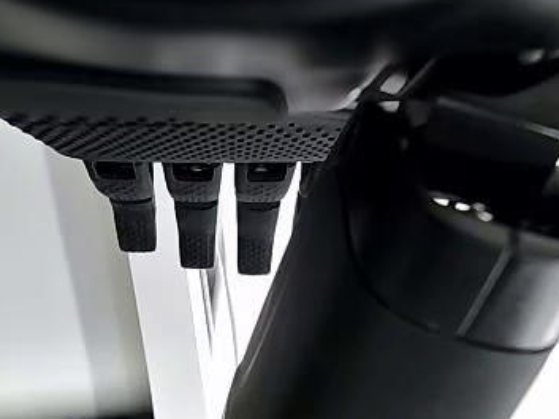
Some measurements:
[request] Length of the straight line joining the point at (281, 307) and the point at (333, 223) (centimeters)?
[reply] 1.8cm
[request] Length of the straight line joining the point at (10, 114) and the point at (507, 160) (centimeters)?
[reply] 6.7cm
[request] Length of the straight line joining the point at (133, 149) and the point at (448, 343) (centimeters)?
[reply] 6.4cm
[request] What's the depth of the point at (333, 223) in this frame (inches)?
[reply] 2.6in
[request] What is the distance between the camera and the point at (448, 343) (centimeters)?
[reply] 6.3cm
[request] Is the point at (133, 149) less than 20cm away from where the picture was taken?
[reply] Yep
